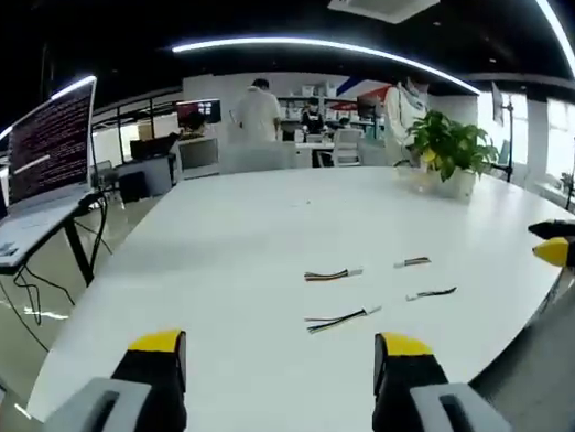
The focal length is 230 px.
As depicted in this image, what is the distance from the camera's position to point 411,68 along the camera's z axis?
13.605ft

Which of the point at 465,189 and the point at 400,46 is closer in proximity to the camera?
the point at 465,189

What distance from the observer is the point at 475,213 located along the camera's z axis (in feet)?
1.892

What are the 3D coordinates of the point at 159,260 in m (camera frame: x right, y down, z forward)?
(-0.246, 0.083, 0.392)

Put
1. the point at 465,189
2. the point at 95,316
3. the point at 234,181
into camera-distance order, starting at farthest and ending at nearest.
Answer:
the point at 234,181 > the point at 465,189 > the point at 95,316

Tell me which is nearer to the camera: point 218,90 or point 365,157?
point 365,157

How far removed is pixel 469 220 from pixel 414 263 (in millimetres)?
353

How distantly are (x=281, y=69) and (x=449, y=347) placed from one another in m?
6.321

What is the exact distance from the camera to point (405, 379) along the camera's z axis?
6.0 centimetres

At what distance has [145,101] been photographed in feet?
15.080

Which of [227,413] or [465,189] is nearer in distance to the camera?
[227,413]

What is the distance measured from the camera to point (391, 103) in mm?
1494

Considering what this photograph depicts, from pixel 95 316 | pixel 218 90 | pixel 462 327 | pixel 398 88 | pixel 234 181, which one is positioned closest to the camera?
pixel 462 327

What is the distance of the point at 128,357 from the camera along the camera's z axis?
65mm

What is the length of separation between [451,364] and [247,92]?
9.275 ft

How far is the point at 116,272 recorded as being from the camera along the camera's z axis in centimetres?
34.6

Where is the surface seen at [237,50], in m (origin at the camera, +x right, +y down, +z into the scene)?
(-1.066, -3.612, 4.025)

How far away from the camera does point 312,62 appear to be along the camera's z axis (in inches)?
187.66

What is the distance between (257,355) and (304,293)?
0.117 m

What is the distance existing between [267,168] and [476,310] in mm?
1200

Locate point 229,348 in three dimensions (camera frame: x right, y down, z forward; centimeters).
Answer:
(-6.3, 14.3, 21.7)

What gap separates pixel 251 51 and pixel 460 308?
5546mm

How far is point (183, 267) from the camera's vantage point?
0.371 metres
